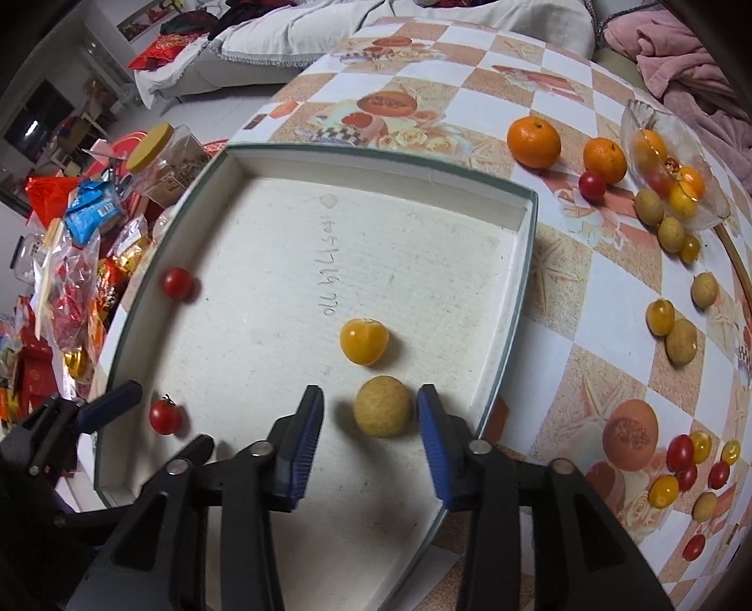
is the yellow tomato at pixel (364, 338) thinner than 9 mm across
no
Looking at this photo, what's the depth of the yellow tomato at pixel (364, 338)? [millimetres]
124 mm
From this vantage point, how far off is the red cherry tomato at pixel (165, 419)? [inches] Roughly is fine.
5 in
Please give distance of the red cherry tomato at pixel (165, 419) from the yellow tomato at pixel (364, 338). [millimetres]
133 mm
